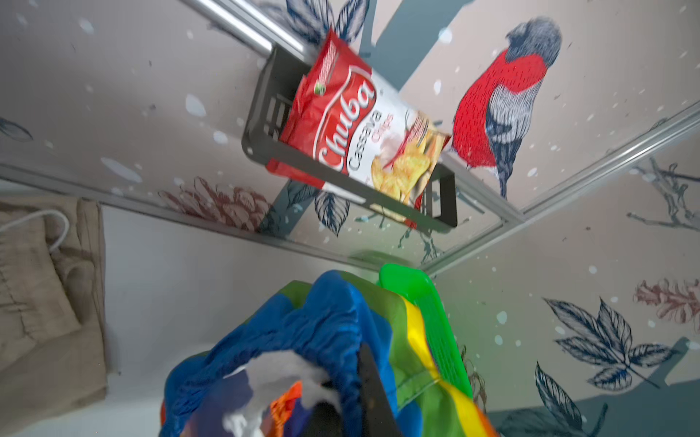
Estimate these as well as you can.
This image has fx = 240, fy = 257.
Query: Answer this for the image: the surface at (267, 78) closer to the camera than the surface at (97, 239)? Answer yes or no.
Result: yes
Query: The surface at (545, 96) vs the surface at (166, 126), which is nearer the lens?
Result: For the surface at (545, 96) versus the surface at (166, 126), closer to the camera is the surface at (166, 126).
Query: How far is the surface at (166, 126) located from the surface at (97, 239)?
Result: Going straight from the surface at (166, 126) to the surface at (97, 239) covers 21.3 centimeters.
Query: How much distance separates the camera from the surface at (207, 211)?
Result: The range from the camera to the surface at (207, 211) is 57.5 centimeters.
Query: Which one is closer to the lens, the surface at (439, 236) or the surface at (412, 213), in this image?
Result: Of the surface at (439, 236) and the surface at (412, 213), the camera is closer to the surface at (412, 213).
